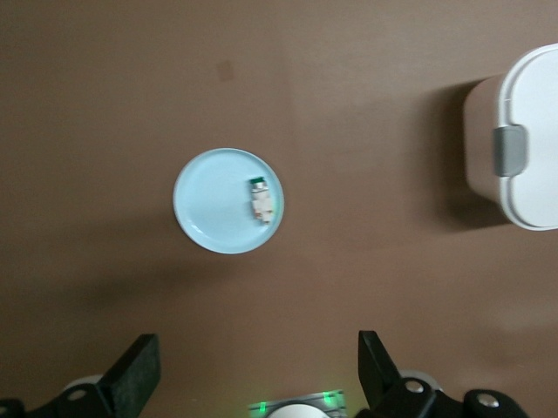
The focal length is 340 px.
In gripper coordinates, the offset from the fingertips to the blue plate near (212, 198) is 4.4 inches left, 2.0 inches up and 16.9 inches forward.
